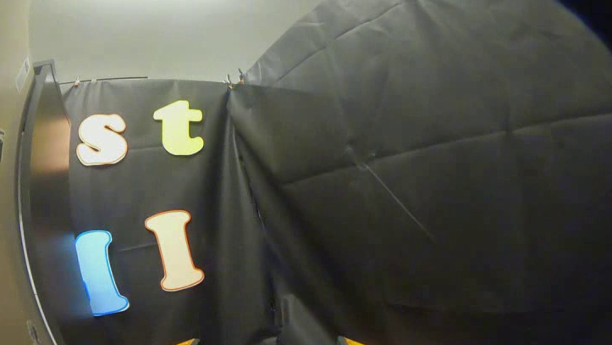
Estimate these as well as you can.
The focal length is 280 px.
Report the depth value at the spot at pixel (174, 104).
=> 1.022 meters
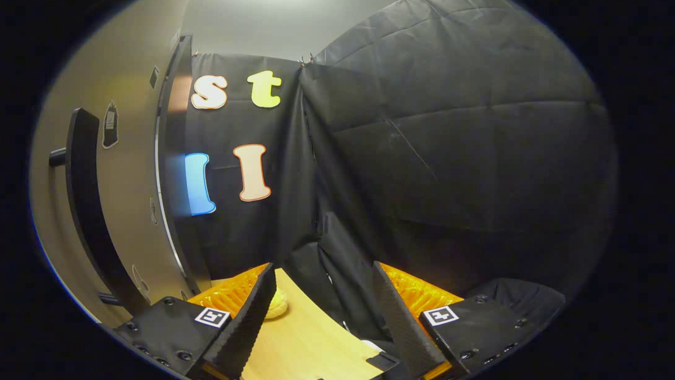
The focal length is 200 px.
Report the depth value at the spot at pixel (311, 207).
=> 1.078 meters
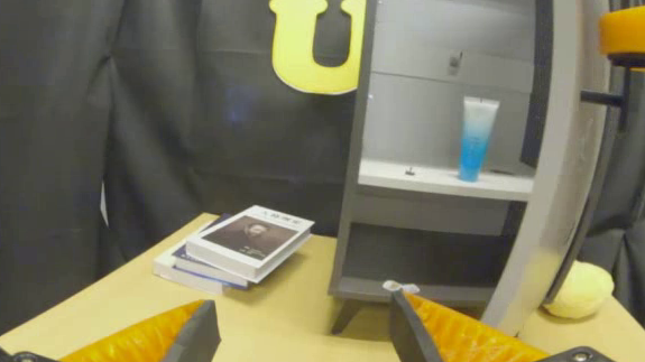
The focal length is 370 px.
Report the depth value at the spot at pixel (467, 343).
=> 0.109 meters
